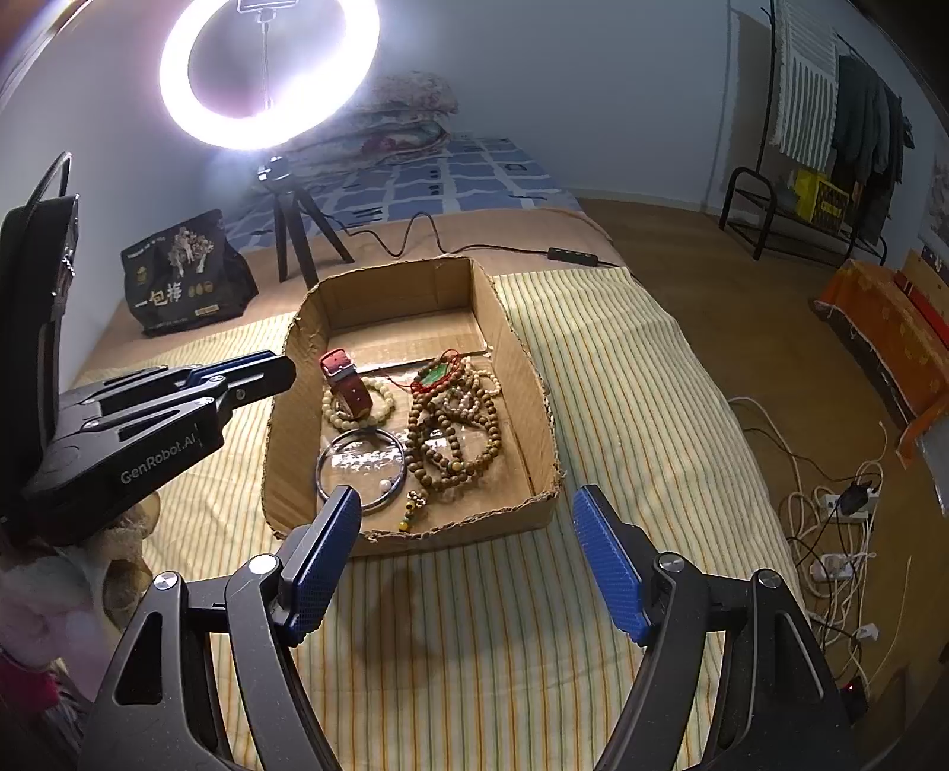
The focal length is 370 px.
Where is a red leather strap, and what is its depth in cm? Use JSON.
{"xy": [337, 368], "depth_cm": 25.1}
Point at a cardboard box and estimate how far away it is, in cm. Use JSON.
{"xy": [393, 316], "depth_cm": 37.3}
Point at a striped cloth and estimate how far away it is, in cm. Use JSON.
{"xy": [486, 654], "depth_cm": 17.3}
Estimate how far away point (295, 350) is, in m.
0.28
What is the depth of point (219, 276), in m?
0.39
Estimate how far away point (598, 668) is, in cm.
16.1
